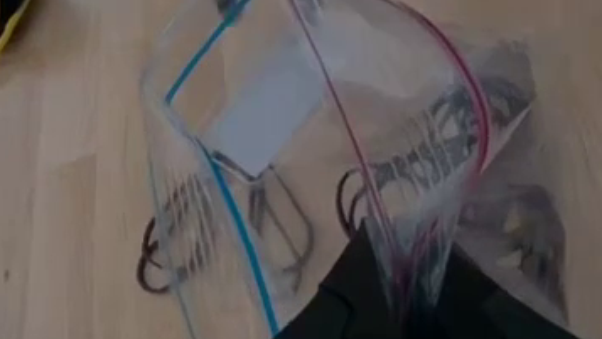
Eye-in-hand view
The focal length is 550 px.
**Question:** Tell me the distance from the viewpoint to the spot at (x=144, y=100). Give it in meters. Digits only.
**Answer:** 0.327

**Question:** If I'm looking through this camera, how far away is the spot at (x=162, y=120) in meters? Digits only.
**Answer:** 0.317

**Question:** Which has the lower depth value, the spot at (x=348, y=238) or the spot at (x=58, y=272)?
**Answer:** spot at (x=348, y=238)

